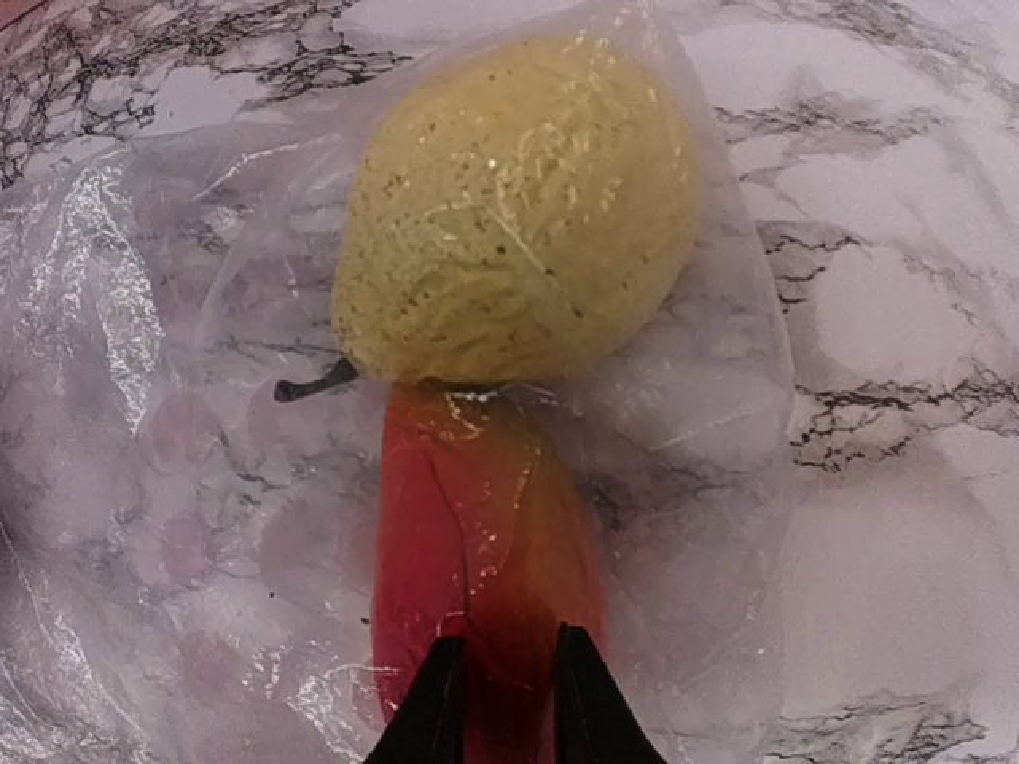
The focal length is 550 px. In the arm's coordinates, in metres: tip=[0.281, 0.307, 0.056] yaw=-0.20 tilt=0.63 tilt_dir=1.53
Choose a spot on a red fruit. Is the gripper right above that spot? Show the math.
Red fruit: at (476, 526)
Going straight down, the gripper lands at: (509, 652)
Offset right in the picture ≈ -0.006 m
Offset up in the picture ≈ 0.024 m
Picture right, in the arm's axes = (cos(yaw), sin(yaw)) = (cos(-0.20), sin(-0.20)) = (0.980, -0.199)
Picture up, in the arm's axes = (-sin(yaw), cos(yaw)) = (0.199, 0.980)
Move = offset right × picture right + offset up × picture up = -0.006 × (0.980, -0.199) + 0.024 × (0.199, 0.980) = (-0.001, 0.025) m
Goal = tip + move = (0.281, 0.307) + (-0.001, 0.025) = (0.280, 0.332) m
Length of the move = √((-0.001)² + 0.025²) = 0.025 m
Lined up (within 0.02 m)? 0.025 ≥ 0.02, so no
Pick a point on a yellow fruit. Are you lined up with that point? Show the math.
Yellow fruit: at (516, 217)
Going straight down, the gripper lands at: (509, 652)
Offset right in the picture ≈ 0.002 m
Offset up in the picture ≈ 0.079 m
Picture right, in the arm's axes = (cos(yaw), sin(yaw)) = (cos(-0.20), sin(-0.20)) = (0.980, -0.199)
Picture up, in the arm's axes = (-sin(yaw), cos(yaw)) = (0.199, 0.980)
Move = offset right × picture right + offset up × picture up = 0.002 × (0.980, -0.199) + 0.079 × (0.199, 0.980) = (0.018, 0.077) m
Goal = tip + move = (0.281, 0.307) + (0.018, 0.077) = (0.299, 0.384) m
Length of the move = √(0.018² + 0.077²) = 0.079 m
Lined up (within 0.02 m)? 0.079 ≥ 0.02, so no
